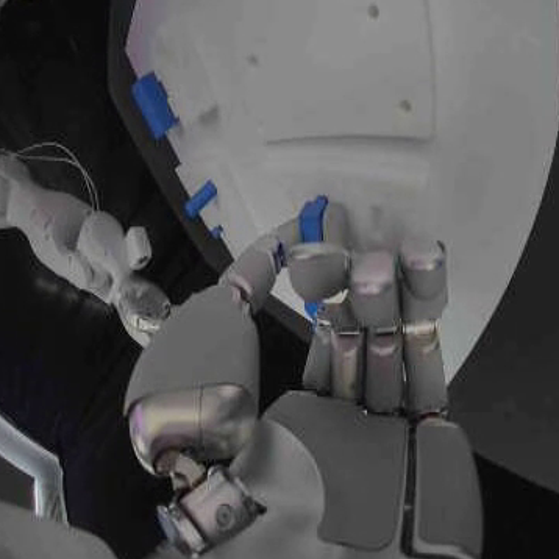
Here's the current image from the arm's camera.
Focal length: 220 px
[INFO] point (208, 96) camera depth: 13.9 cm
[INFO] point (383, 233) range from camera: 11.0 cm
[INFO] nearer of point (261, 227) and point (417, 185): Point (417, 185)
